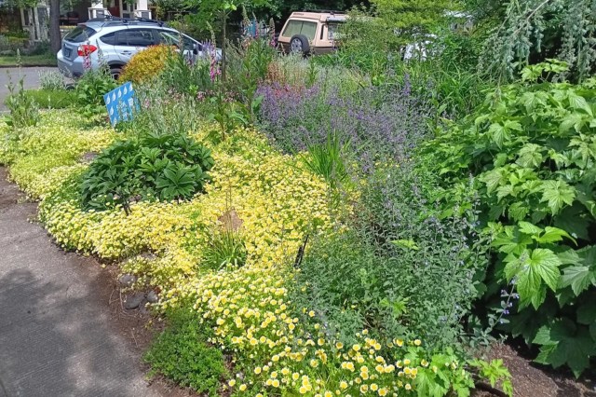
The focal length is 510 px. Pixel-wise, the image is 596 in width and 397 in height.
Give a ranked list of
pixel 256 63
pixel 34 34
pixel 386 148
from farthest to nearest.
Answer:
pixel 34 34
pixel 256 63
pixel 386 148

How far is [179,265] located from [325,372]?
1437 millimetres

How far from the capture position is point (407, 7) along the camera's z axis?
15148mm

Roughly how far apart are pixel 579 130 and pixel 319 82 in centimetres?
494

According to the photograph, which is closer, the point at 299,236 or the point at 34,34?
the point at 299,236

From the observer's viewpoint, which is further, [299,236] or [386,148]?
[386,148]

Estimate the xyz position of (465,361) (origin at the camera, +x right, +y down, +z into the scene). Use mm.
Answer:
(867, 843, 2648)

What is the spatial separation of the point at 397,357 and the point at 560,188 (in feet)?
4.31

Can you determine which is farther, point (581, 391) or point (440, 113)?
point (440, 113)

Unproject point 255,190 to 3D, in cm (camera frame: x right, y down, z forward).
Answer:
(-40, -7, 481)

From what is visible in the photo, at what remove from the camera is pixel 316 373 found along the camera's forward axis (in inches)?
106

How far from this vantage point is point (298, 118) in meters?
6.08

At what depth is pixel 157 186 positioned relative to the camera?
484cm

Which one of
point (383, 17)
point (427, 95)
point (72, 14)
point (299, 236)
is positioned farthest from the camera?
point (72, 14)

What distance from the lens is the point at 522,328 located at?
2.96 meters

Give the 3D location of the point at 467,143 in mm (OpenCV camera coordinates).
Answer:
(1267, -408, 3824)

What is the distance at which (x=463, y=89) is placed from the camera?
5992mm

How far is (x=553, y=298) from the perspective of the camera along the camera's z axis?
2.91 metres

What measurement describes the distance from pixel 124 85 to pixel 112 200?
3.10m

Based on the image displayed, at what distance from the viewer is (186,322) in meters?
3.19

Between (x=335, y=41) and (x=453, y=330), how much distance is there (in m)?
13.1

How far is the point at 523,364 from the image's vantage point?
2.96 meters

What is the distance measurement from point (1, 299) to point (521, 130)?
3.92 m
